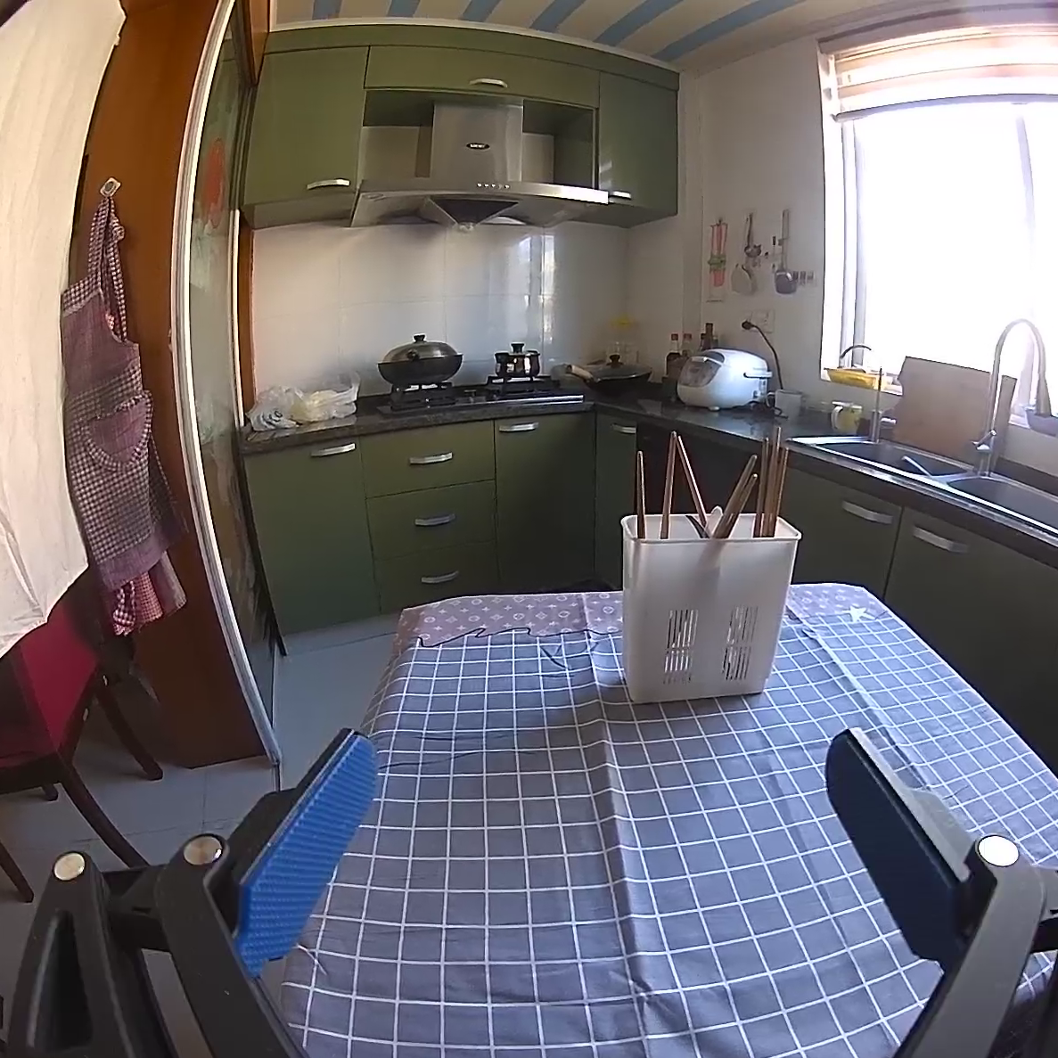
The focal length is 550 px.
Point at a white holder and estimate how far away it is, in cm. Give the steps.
Position in the image: (708, 616)
Edges: (623, 608), (784, 605)
Span in pixels = √((784 - 623)² + (608 - 605)²) = 161 px
Physical span ≈ 13.9 cm
Depth = focal length · physical span / span in pixels = 550 · 13.9 / 161 = 47.5 cm
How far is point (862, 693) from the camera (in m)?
0.49
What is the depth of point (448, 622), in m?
0.62
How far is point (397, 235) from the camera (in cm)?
181.4
